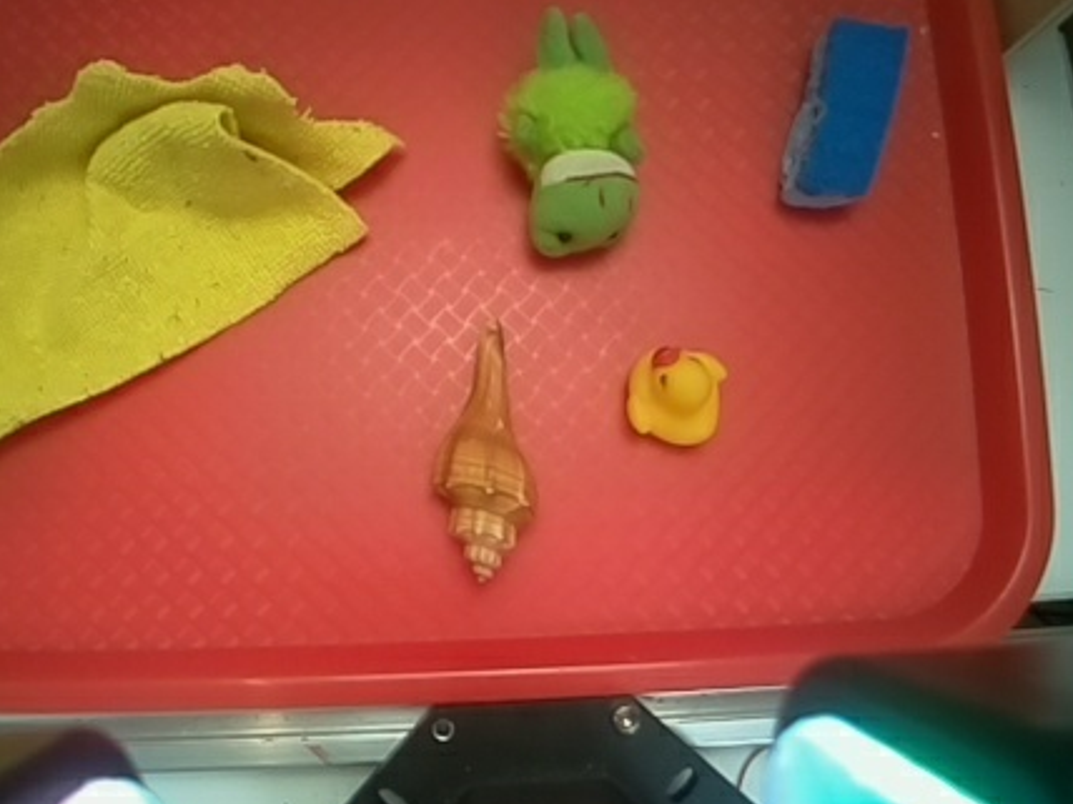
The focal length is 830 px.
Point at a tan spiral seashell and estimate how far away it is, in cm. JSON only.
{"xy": [482, 472], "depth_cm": 26.0}
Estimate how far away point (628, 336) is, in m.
0.290
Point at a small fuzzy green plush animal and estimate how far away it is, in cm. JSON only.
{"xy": [575, 134], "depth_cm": 26.0}
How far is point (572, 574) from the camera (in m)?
0.284
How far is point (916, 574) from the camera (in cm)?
28.8
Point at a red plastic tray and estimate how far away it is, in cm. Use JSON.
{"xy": [219, 604], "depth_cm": 28.1}
